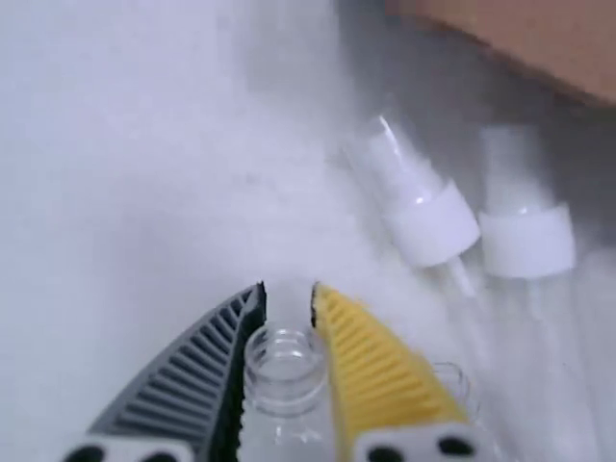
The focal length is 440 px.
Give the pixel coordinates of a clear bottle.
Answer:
(281,364)

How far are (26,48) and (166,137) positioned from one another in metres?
0.053

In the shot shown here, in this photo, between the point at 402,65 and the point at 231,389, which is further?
the point at 402,65

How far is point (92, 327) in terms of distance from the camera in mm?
187

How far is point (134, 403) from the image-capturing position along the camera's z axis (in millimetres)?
85

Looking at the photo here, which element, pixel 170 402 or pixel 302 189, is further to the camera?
pixel 302 189

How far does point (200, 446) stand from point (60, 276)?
0.426 ft

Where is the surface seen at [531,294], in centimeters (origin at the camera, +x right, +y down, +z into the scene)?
(7.9, 2.3, 15.0)

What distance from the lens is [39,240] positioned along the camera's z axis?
0.567 ft

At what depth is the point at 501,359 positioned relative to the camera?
161 mm

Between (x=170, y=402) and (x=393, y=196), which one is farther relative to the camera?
(x=393, y=196)

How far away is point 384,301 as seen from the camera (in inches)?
6.35

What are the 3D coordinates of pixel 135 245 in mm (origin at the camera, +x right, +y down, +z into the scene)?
(-63, 7, 168)

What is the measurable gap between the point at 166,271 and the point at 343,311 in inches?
3.18

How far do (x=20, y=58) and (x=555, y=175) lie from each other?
0.175 meters

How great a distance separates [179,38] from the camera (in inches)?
5.34

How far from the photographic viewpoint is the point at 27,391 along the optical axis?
0.684 ft

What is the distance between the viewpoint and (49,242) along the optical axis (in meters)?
0.173

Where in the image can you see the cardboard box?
(520, 39)
